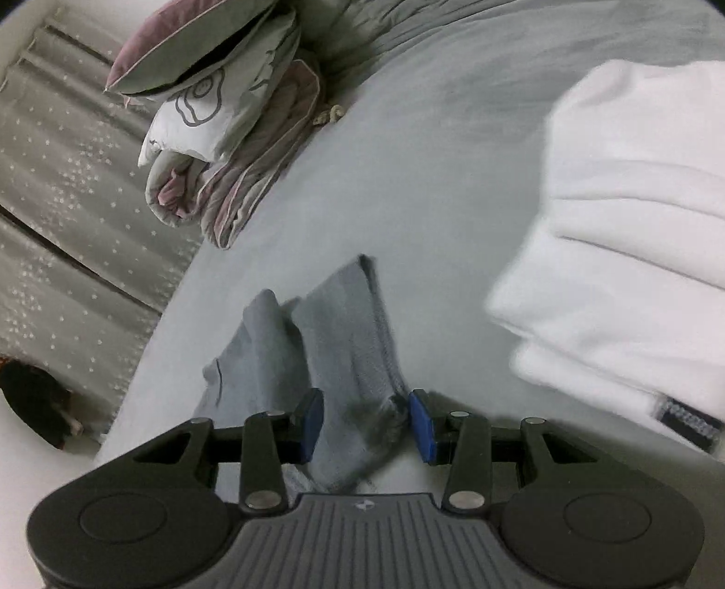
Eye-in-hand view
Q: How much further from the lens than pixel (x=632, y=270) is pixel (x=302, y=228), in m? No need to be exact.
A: 0.31
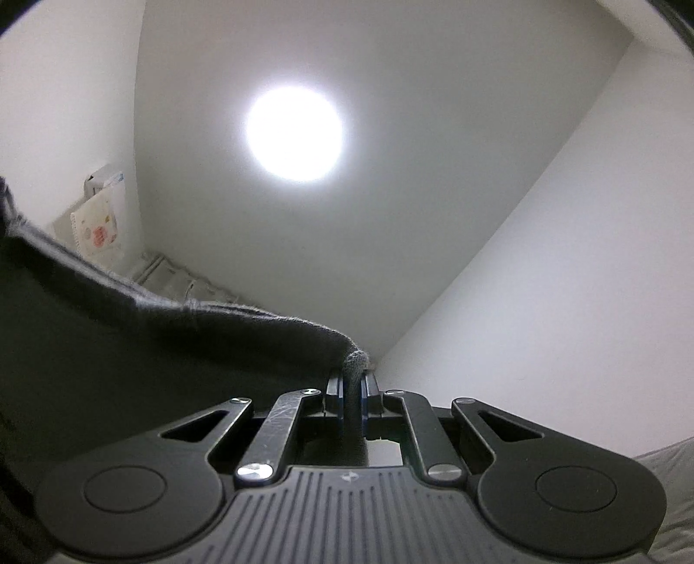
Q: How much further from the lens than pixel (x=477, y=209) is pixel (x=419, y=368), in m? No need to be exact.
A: 0.29
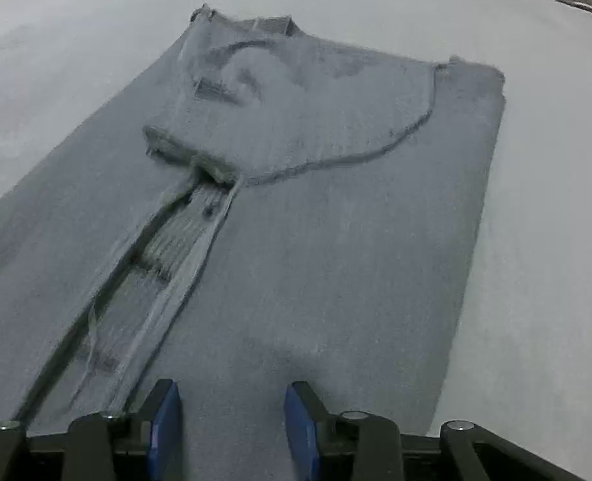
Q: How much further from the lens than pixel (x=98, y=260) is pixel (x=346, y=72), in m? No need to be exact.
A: 0.14
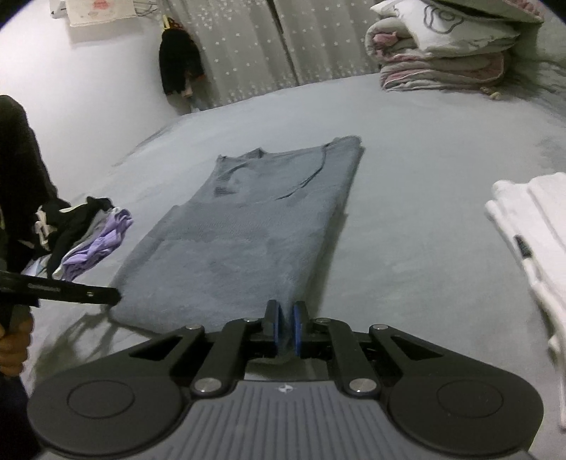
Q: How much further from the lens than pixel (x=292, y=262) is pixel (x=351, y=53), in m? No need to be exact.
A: 1.65
